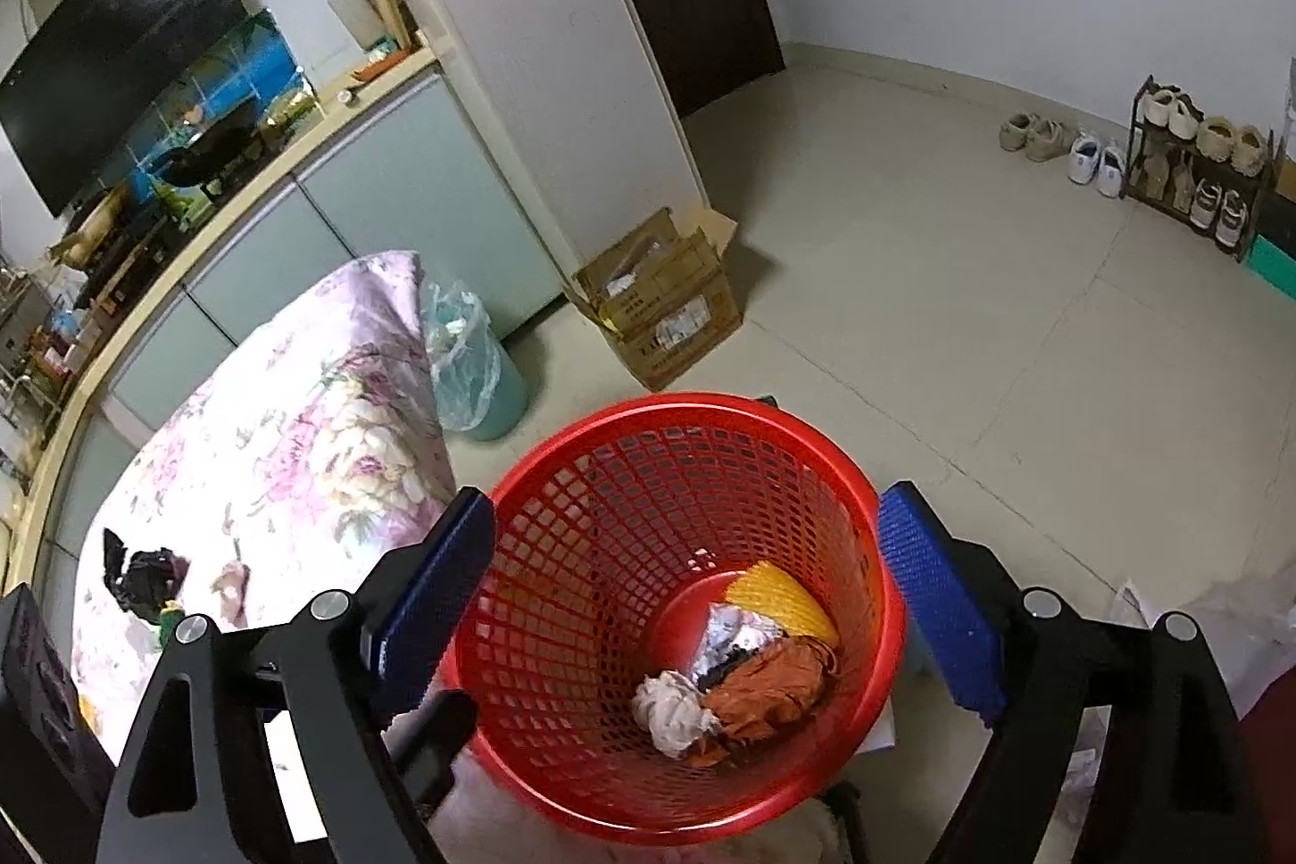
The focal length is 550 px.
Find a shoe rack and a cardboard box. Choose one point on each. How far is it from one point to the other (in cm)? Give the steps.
Shoe rack: at (1140, 152), depth ~ 98.1 cm
Cardboard box: at (659, 297), depth ~ 104.0 cm
Difference in the image plane ~ 128.5 cm
Depth difference = 104.0 - 98.1 = 5.9 cm
Total distance = sqrt(difference in the image plane**2 + depth difference**2) = sqrt(128.5**2 + 5.9**2) = 128.6 cm
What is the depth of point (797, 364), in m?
1.089
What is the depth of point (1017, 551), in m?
0.709
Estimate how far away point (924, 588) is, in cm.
8.8
